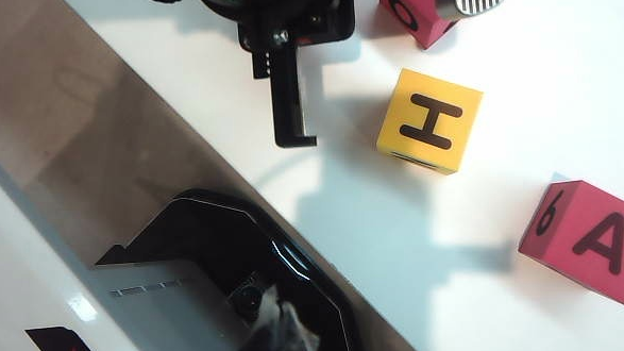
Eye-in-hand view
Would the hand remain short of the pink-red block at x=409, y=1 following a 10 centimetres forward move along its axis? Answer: yes
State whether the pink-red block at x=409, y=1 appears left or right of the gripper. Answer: right
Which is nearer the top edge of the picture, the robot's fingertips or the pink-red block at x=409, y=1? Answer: the pink-red block at x=409, y=1
